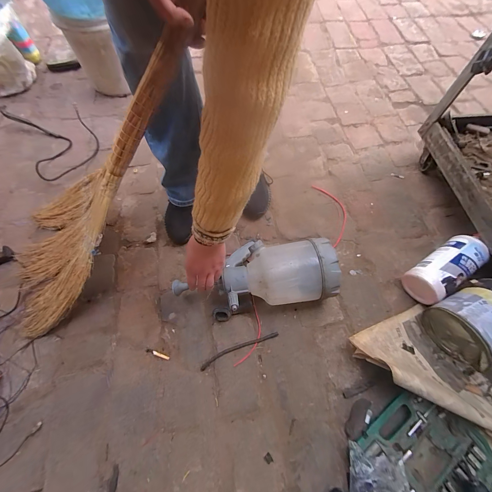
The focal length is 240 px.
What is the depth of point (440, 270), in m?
0.619
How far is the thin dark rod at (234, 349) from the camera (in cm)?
60.8
